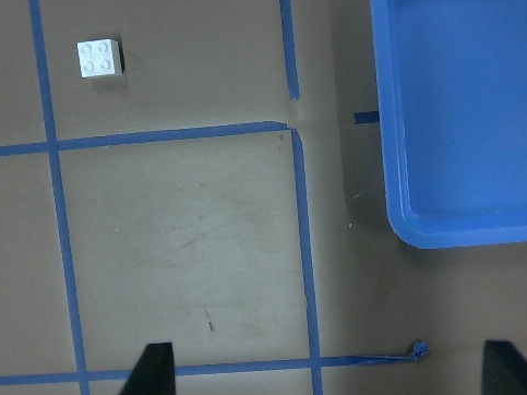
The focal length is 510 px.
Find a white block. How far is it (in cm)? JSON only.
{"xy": [98, 55], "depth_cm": 46.9}
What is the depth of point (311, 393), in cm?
51.3
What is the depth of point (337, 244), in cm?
49.6
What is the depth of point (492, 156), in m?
0.478
